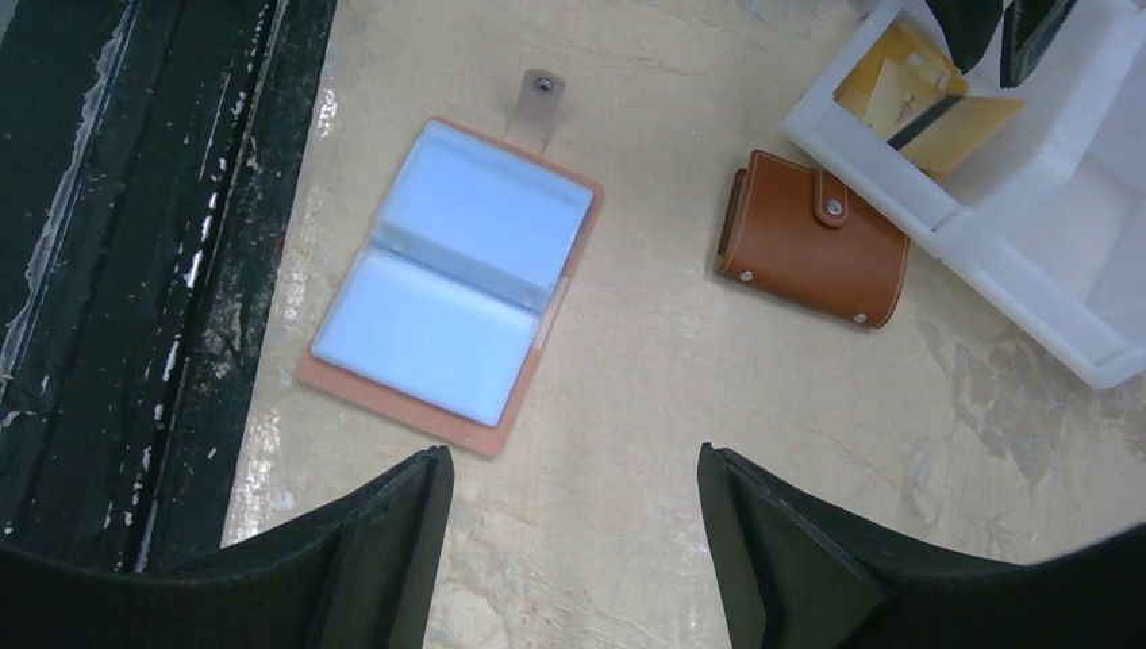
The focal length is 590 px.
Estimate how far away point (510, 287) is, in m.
0.302
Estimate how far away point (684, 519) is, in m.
0.302
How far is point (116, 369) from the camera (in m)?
0.267
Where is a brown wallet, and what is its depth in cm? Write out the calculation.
Location: (814, 249)
Opposite edges: (795, 300), (837, 179)
Size in pixels = √((837 − 795)² + (300 − 179)²) = 128 px
Physical size ≈ 7.6 cm
Distance = focal length × physical size / size in pixels = 590 × 7.6 / 128 = 35.0 cm
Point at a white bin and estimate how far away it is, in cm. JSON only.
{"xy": [1052, 156], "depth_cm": 29.9}
